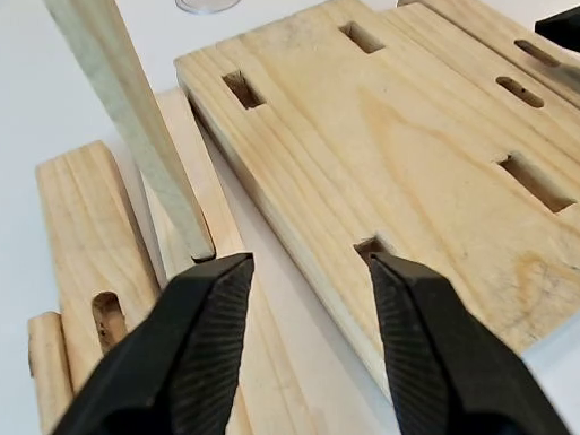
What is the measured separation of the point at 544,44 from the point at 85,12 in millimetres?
253

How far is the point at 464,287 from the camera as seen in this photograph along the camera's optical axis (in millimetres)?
130

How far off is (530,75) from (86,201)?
25.3 centimetres

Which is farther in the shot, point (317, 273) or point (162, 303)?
point (317, 273)

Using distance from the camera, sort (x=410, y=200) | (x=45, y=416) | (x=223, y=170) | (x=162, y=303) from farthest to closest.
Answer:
(x=223, y=170), (x=410, y=200), (x=45, y=416), (x=162, y=303)

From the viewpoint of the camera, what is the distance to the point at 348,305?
0.428ft

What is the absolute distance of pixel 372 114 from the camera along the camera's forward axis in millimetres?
185

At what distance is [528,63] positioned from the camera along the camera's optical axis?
0.20 m

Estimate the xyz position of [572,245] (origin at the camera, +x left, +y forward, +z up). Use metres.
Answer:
(-0.118, 0.137, -0.012)

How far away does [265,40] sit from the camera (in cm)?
22.7

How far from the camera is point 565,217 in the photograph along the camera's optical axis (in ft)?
0.47

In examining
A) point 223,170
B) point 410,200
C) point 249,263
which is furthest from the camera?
point 223,170

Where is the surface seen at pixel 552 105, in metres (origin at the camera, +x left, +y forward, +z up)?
(-0.142, 0.183, 0.060)

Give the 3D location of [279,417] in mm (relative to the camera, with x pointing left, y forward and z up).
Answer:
(4, 121, -73)

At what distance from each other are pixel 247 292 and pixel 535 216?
13.2 centimetres

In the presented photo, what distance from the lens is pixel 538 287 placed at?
128mm

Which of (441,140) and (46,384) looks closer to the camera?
(46,384)

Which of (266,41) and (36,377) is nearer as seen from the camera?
(36,377)

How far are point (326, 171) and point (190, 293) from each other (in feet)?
0.37

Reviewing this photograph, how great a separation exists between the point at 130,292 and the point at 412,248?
12.0 centimetres

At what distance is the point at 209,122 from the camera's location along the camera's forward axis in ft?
0.66

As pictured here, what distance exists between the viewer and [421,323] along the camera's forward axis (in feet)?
0.20

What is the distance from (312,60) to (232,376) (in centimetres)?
19.0
